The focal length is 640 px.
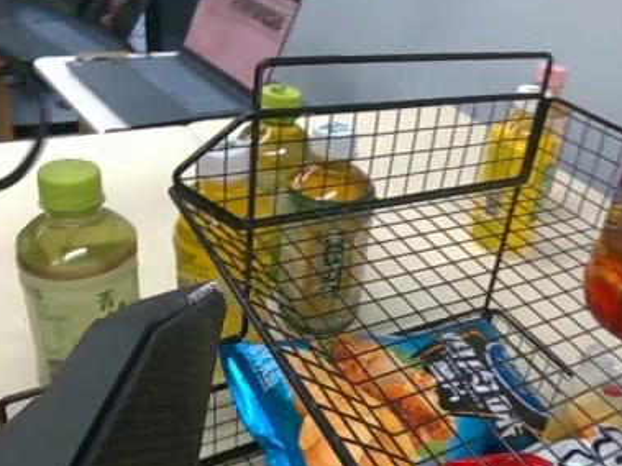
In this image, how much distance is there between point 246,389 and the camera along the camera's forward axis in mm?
331

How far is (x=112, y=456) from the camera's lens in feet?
0.217

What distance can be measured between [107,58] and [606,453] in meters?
1.328

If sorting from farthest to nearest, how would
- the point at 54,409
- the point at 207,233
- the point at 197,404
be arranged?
1. the point at 207,233
2. the point at 197,404
3. the point at 54,409

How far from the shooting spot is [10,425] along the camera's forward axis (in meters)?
0.066

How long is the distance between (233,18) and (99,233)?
3.325 ft

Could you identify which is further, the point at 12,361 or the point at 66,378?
the point at 12,361

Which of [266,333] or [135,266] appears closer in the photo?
[266,333]

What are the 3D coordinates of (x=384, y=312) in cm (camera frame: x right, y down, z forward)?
(5.6, 6.0, 47.8)

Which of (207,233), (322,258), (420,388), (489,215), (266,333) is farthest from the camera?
(489,215)

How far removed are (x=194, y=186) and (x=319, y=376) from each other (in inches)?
4.25

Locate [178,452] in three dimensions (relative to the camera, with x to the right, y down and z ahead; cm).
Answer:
(-1.6, 2.8, 8.3)

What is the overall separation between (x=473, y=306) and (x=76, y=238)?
0.305 metres

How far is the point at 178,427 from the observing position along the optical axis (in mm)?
84

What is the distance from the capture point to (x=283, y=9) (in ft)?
3.838

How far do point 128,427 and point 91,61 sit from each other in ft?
4.572

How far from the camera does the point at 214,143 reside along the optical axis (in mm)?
279

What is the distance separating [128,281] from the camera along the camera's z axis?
0.365 metres

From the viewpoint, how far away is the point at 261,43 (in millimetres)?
1208

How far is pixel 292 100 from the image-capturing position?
1.494ft

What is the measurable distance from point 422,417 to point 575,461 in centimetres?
7.5

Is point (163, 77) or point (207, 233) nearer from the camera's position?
point (207, 233)

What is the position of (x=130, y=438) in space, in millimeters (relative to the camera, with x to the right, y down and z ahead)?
(-19, 22, 70)
